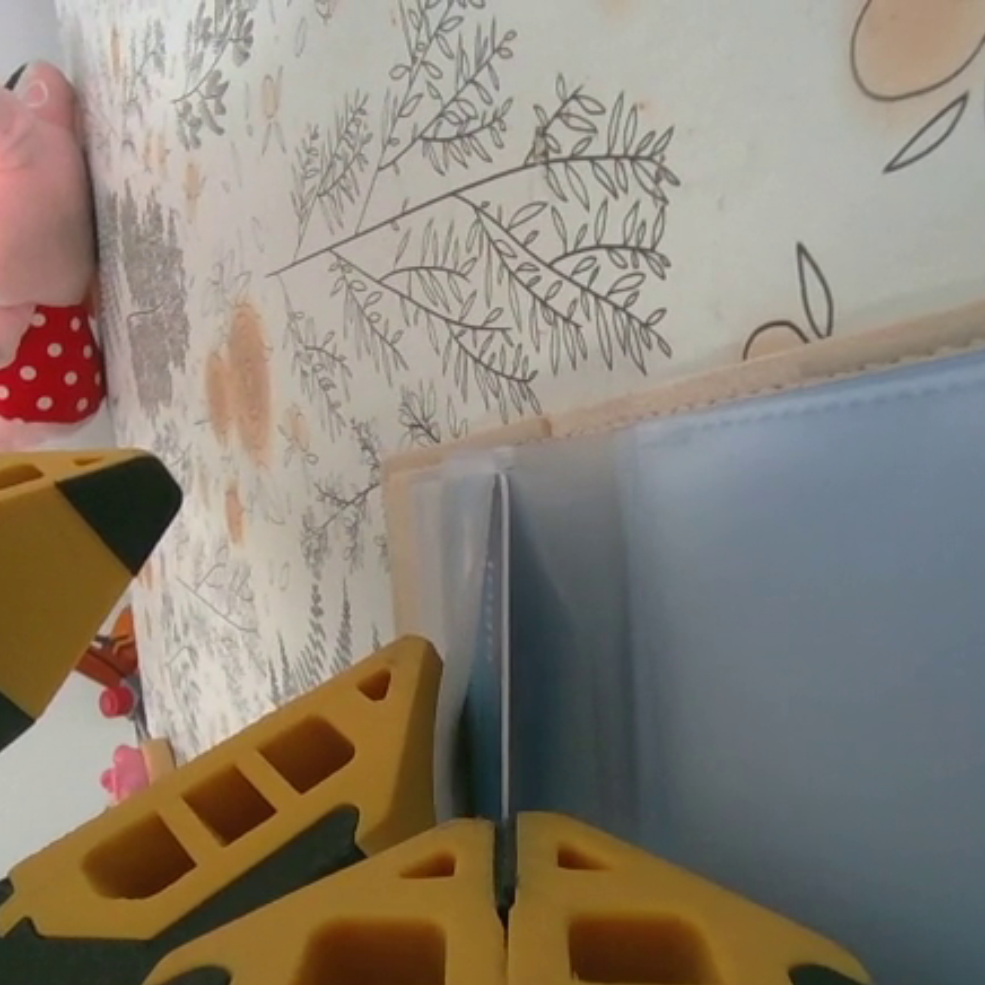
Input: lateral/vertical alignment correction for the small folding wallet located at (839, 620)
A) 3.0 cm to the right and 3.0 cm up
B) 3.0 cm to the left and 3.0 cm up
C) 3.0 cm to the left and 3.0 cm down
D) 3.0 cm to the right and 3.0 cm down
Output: A
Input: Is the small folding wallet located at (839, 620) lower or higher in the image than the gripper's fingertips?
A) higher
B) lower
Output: A
